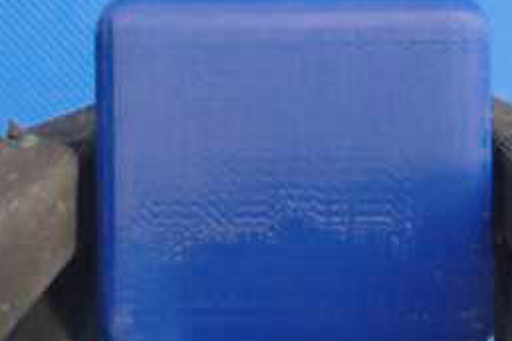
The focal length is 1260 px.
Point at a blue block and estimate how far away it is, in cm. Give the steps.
Position in the image: (296, 143)
Edge pixels: (99, 180), (490, 176)
Span in the image = sqrt((490 - 99)^2 + (180 - 176)^2) = 391 px
Real span: about 4.0 cm
Distance = focal length * real span / span in the image = 1260 * 4.0 / 391 = 12.9 cm
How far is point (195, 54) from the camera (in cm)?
12.8
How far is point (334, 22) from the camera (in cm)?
12.8
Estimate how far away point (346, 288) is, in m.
0.13
